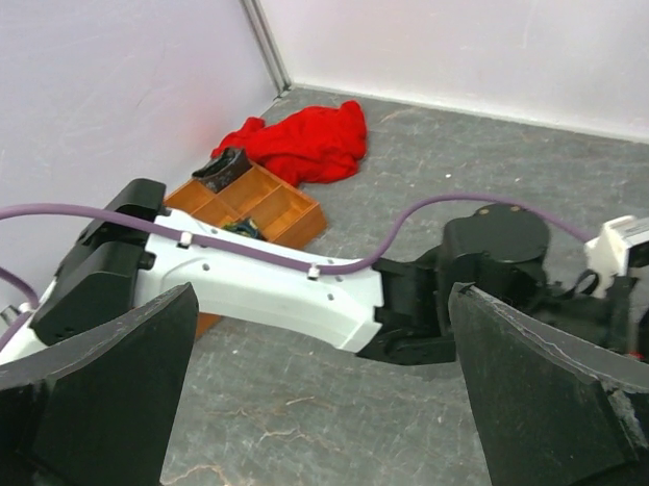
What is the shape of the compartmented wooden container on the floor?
The container is rectangular.
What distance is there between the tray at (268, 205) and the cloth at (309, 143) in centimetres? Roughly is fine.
roughly 14cm
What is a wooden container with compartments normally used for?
Storing and organising small items
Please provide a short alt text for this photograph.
A white and black robotic arm extends above a grey floor, with a wooden container and a red cloth behind it.
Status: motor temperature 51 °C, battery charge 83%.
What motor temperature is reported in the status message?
The reported motor temperature is 51 °C.
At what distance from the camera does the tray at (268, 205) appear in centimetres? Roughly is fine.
roughly 71cm
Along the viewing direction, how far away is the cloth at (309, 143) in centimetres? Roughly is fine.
roughly 77cm
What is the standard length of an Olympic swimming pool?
50 metres
